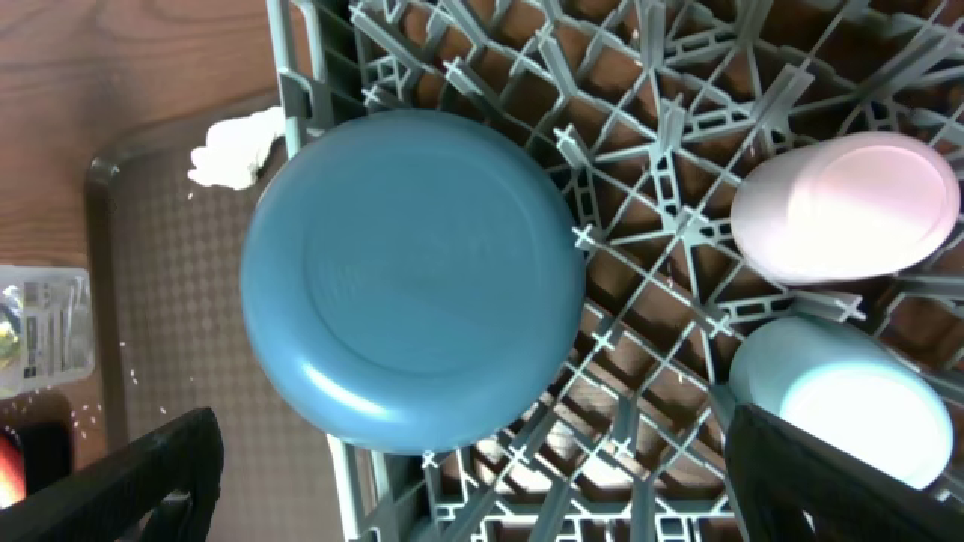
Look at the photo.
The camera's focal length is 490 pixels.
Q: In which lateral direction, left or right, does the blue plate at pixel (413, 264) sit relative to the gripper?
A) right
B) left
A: B
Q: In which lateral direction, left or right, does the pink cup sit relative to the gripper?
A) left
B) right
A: B
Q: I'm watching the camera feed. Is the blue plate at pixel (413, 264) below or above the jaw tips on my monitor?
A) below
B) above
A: B
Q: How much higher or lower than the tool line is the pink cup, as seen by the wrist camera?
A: up: 1.1 centimetres
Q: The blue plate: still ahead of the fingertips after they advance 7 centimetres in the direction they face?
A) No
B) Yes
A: B
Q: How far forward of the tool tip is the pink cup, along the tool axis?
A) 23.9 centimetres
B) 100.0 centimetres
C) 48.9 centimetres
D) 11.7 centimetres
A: D
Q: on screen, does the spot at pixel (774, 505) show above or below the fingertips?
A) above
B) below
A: B
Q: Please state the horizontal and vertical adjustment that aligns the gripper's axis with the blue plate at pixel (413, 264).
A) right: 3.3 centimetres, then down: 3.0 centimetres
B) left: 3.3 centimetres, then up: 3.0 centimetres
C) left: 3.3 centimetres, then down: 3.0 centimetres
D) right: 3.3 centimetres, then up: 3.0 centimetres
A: C
